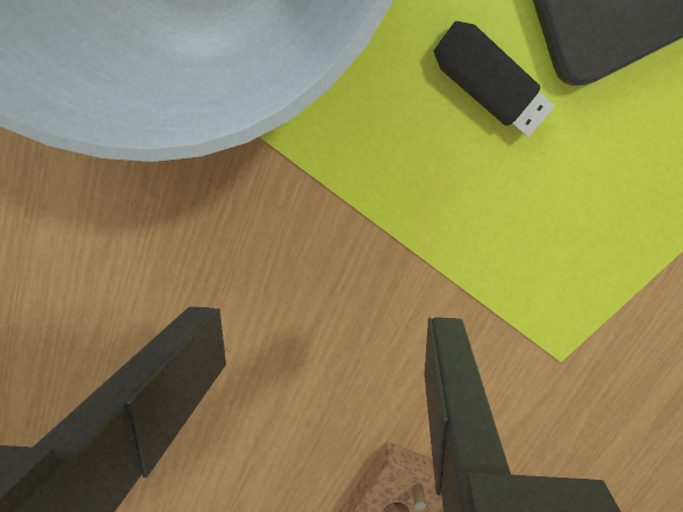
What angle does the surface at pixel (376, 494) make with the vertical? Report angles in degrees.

89

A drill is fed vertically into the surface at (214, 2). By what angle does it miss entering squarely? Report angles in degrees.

0

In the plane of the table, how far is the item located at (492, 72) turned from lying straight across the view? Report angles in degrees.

35

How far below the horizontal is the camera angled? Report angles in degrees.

69

